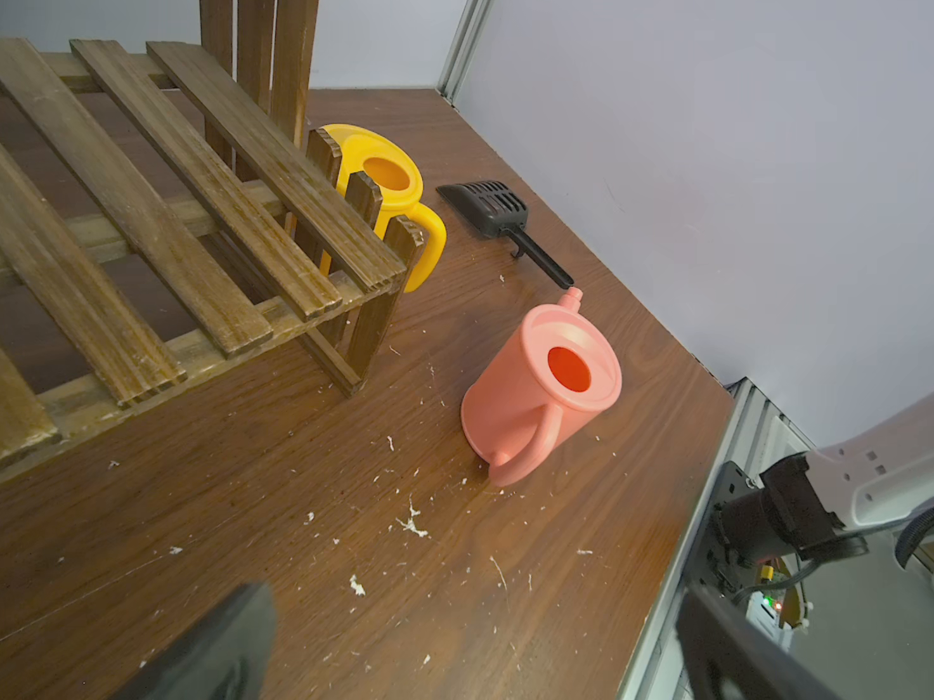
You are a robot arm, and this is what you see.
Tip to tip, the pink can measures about 15.2 cm.
